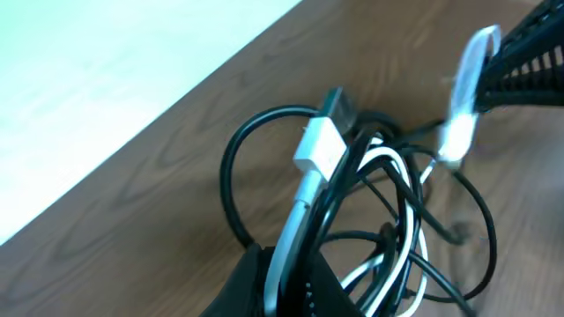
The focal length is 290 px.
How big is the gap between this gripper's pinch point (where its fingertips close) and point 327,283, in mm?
31

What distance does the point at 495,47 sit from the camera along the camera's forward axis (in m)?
0.17

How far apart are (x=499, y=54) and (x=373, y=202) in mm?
292

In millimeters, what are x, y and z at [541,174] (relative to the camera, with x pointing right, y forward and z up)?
(388, 426, -24)

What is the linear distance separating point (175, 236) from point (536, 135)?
0.60m

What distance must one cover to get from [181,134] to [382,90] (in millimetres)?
402

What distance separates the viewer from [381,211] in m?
0.42

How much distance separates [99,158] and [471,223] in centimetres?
62.7

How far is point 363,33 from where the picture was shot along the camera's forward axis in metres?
0.67

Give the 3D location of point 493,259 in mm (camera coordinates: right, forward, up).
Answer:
(273, 369, -131)

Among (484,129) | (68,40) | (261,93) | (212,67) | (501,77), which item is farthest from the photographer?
(212,67)

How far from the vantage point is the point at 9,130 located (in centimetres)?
40.3

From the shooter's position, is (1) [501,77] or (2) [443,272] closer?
(1) [501,77]

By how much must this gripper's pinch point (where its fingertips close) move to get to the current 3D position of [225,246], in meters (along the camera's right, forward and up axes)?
(-0.086, 0.324, -0.096)

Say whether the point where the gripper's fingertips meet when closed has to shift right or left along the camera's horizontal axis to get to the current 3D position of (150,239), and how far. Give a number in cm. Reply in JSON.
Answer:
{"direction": "left", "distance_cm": 20.6}

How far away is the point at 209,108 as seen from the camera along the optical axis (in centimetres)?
58.7

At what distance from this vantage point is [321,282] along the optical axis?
6.7 centimetres

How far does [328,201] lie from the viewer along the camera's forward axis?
8.8 cm

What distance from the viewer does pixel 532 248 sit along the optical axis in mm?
371

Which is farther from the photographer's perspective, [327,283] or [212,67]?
[212,67]

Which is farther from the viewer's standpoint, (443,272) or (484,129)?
(484,129)

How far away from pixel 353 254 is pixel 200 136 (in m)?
0.34

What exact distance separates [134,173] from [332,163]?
51.3 centimetres

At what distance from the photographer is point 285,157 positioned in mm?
497

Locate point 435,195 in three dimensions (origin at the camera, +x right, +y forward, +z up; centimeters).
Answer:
(22.8, 42.7, -5.4)

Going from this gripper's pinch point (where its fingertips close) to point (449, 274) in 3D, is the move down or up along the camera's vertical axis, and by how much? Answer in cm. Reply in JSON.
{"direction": "down", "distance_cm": 11.5}

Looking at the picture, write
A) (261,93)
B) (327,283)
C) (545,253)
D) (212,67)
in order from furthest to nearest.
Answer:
(212,67) > (261,93) > (545,253) > (327,283)
